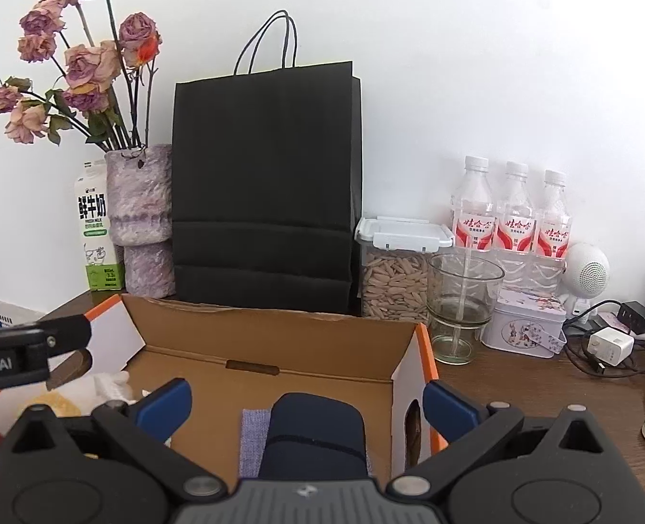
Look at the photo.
(1) Which would the camera see as farther away: the open cardboard box @ (270, 333) or the seed jar @ (399, 271)?
[A] the seed jar
[B] the open cardboard box
Solution: A
(2) Which would the camera see as farther away: the tin @ (528, 330) or the blue-grey cloth @ (253, 435)?
[A] the tin
[B] the blue-grey cloth
Solution: A
(3) Which would the camera see as farther away: the spot at (448, 347) or the dark navy case @ (315, 435)?
[A] the spot at (448, 347)
[B] the dark navy case @ (315, 435)
Solution: A
(4) Which would the camera see as farther away: the spot at (102, 187) or the spot at (498, 309)?
[A] the spot at (498, 309)
[B] the spot at (102, 187)
Solution: B
(5) Which would the camera see as farther away: the spot at (211, 451) or the spot at (190, 242)?
[A] the spot at (190, 242)
[B] the spot at (211, 451)
Solution: A
(6) Which would the camera see as farther away: the spot at (330, 125) or the spot at (279, 46)?
[A] the spot at (330, 125)
[B] the spot at (279, 46)
Solution: B
